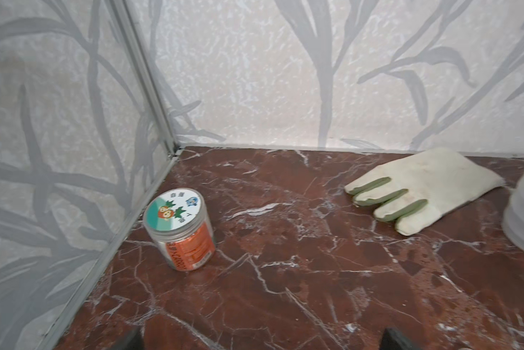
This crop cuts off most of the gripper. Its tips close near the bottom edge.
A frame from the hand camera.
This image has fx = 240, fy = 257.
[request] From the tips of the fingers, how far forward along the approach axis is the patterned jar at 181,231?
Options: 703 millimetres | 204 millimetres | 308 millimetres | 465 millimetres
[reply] 204 millimetres
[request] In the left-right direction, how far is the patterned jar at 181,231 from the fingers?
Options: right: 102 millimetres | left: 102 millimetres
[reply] left: 102 millimetres
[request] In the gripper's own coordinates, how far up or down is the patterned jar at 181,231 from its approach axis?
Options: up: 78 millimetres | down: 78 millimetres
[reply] down: 78 millimetres
